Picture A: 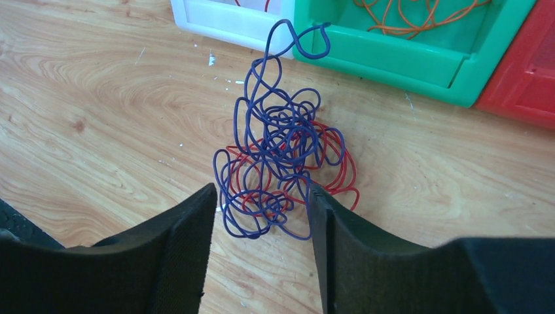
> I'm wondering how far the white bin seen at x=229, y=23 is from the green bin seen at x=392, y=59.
128 millimetres
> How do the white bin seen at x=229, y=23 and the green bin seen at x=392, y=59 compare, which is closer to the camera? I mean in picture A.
the green bin
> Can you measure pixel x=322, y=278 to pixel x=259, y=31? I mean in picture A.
180 millimetres
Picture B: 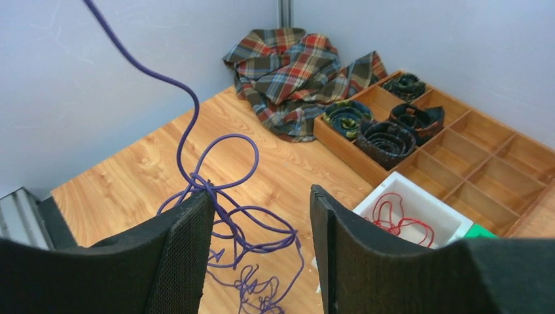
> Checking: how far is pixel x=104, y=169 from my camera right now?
568 millimetres
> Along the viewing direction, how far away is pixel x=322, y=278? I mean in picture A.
95 millimetres
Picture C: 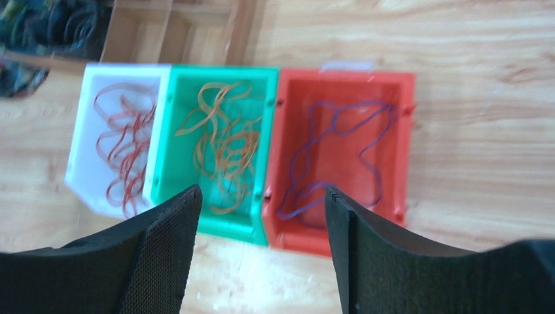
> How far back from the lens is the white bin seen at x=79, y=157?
329 millimetres
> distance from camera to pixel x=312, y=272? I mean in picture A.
198 millimetres
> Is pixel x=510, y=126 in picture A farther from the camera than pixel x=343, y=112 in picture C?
no
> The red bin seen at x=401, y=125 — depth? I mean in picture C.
236 millimetres
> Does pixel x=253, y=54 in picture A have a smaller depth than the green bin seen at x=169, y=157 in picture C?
yes
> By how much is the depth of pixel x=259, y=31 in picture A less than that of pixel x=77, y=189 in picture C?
122 millimetres
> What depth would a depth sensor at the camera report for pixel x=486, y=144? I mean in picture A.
180 millimetres
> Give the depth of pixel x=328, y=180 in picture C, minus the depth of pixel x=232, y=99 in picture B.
-373 millimetres
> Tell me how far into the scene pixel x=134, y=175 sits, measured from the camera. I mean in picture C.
377 millimetres
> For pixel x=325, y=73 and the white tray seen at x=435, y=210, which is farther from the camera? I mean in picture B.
pixel x=325, y=73
